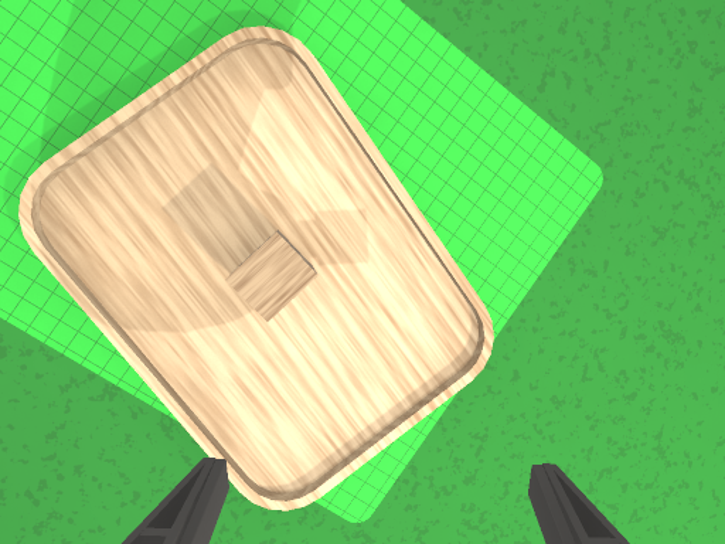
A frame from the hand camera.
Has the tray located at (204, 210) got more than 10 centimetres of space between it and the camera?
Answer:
Yes.
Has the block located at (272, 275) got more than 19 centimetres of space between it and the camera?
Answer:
Yes.
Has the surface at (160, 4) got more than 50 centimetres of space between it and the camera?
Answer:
No.
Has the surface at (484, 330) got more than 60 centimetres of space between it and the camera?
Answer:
No.
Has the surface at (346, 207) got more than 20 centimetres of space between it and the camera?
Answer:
Yes.
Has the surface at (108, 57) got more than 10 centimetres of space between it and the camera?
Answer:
Yes.
